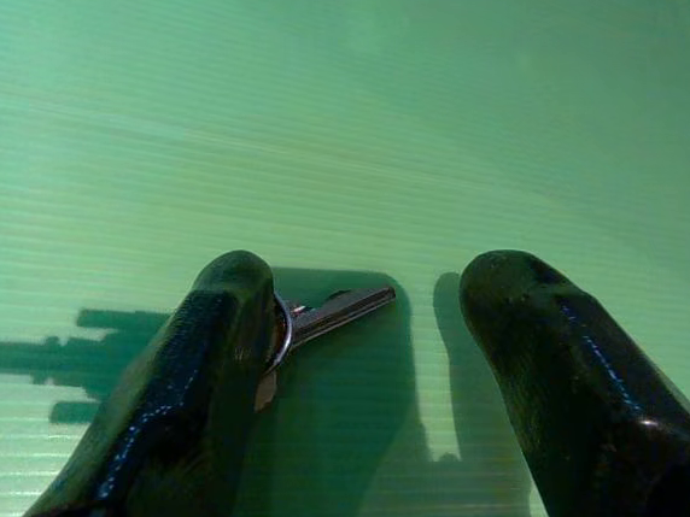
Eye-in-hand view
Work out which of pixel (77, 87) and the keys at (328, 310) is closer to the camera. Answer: keys at (328, 310)
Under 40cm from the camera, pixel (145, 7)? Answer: yes
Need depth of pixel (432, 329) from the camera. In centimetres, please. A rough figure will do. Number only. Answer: 13
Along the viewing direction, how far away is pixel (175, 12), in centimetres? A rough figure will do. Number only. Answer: 16
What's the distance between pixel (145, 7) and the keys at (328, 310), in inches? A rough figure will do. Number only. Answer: 5
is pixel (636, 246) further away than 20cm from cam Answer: no
